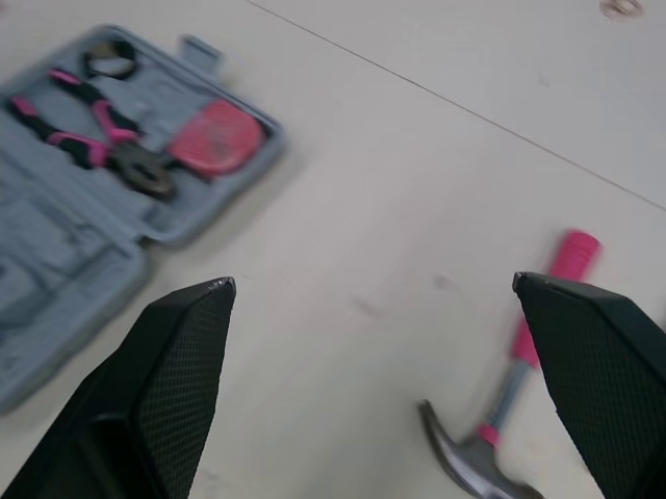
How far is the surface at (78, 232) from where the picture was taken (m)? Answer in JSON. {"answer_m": 0.259}
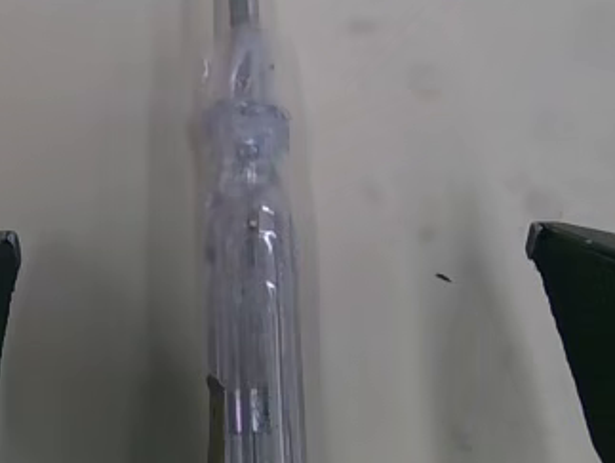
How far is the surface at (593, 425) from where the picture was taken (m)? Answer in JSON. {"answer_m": 0.094}
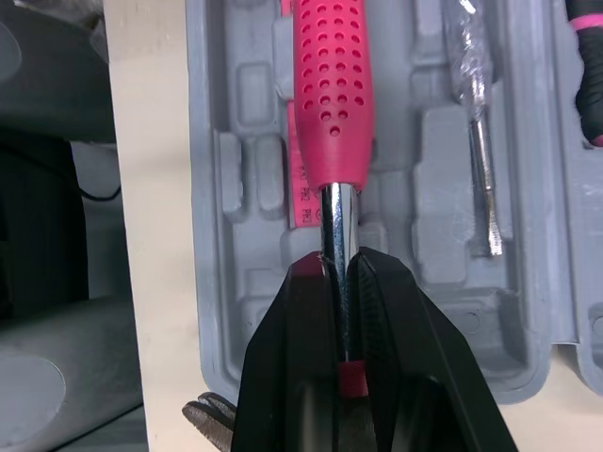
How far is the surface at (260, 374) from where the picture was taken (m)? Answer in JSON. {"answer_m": 0.063}
